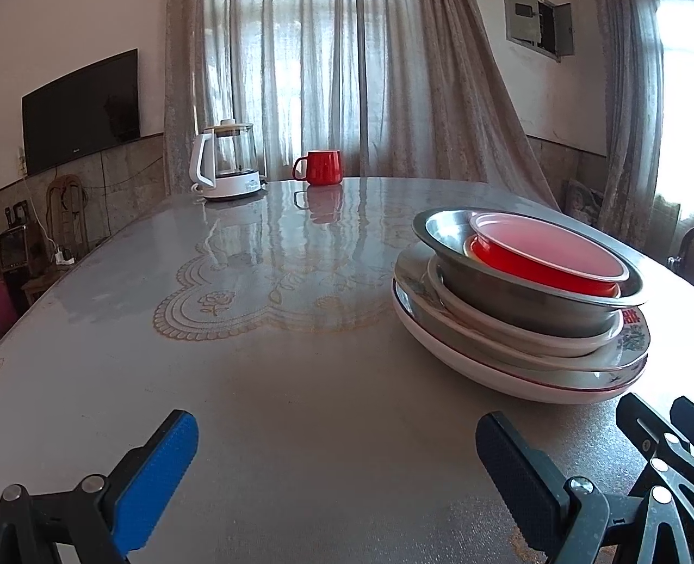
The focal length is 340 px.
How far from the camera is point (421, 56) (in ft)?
5.325

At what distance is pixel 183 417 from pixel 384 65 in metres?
2.093

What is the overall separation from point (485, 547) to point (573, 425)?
8.8cm

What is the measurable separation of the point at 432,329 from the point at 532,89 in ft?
9.088

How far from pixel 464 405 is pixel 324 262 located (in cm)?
20.2

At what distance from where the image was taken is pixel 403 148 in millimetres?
1859

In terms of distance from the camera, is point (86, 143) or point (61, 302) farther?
point (86, 143)

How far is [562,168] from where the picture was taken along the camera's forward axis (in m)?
2.319

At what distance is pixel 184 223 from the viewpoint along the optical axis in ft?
1.588

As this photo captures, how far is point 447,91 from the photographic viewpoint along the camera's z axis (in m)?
1.685

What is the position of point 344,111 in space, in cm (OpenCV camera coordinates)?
(-0.8, -100.2, 177.6)

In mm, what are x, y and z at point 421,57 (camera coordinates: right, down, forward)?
(447, -1344, 1625)

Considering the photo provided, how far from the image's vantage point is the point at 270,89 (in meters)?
1.640

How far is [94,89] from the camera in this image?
4.535 feet

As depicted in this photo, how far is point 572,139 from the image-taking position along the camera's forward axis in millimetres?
2193

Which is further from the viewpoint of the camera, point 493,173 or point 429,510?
point 493,173

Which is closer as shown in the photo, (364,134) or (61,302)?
(61,302)

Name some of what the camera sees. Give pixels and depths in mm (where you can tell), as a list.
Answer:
- steel bowl [519,288]: 141 mm
- red mug [320,167]: 769 mm
- TV [81,108]
- glass kettle [228,163]
- red plastic bowl [546,255]
